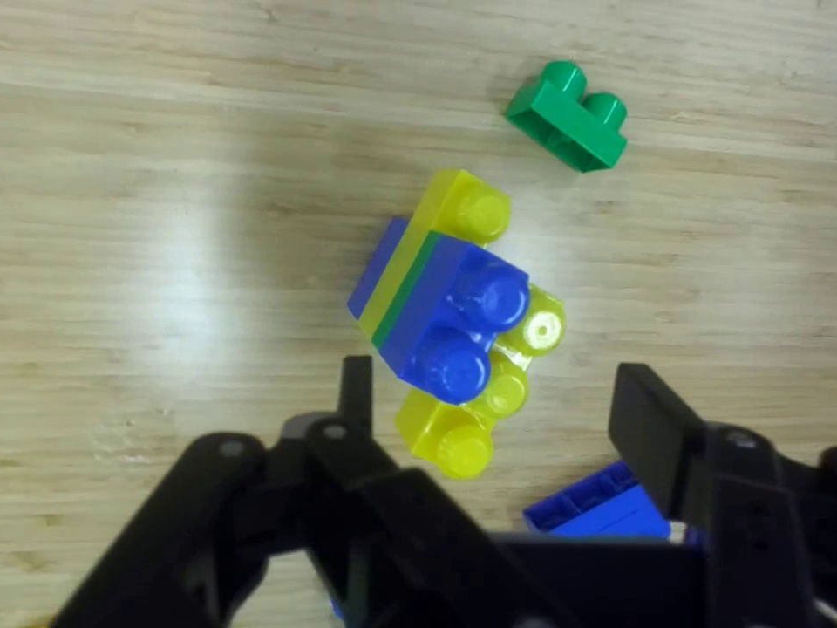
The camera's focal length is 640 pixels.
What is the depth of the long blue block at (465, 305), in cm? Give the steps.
Real size ≈ 6.2 cm
Edge pixels: (420, 388), (493, 255)
Size in the image = sqrt((493 - 420)^2 + (388 - 255)^2) = 152 px
Distance = focal length * real size / size in the image = 640 * 6.2 / 152 = 26.1 cm
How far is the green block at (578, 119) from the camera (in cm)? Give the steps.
Real size ≈ 6.6 cm
Edge pixels: (529, 82), (621, 152)
Size in the image = sqrt((621 - 529)^2 + (152 - 82)^2) = 116 px
Distance = focal length * real size / size in the image = 640 * 6.6 / 116 = 36.4 cm
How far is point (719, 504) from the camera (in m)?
0.096
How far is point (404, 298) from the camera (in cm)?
29.8
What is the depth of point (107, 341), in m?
0.359
